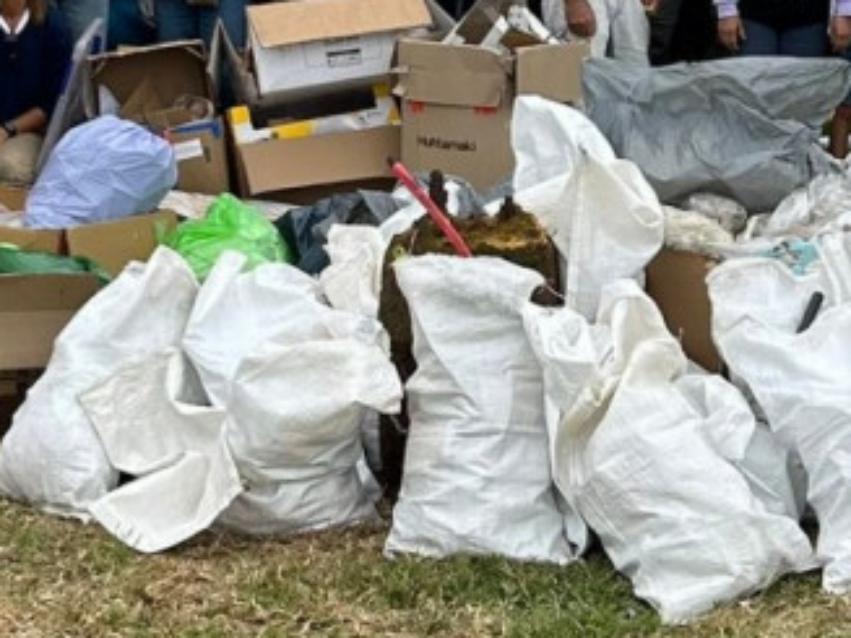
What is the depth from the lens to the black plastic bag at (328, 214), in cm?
529.7
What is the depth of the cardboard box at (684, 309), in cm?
455.5
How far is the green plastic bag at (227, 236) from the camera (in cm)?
511.7
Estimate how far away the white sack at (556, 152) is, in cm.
497.3
